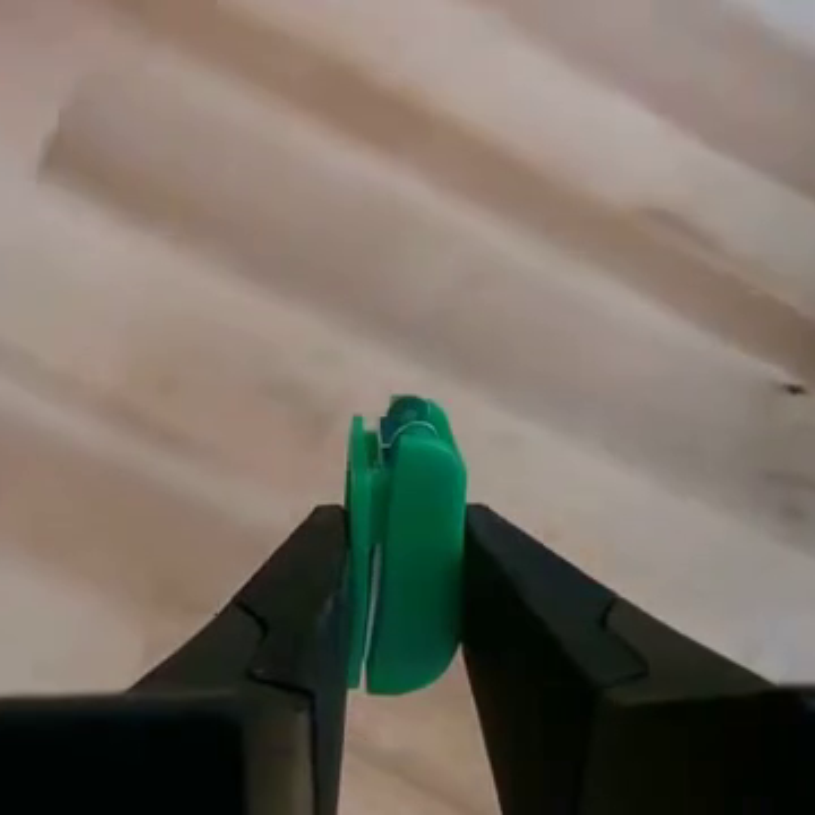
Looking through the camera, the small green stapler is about 9 centimetres away.
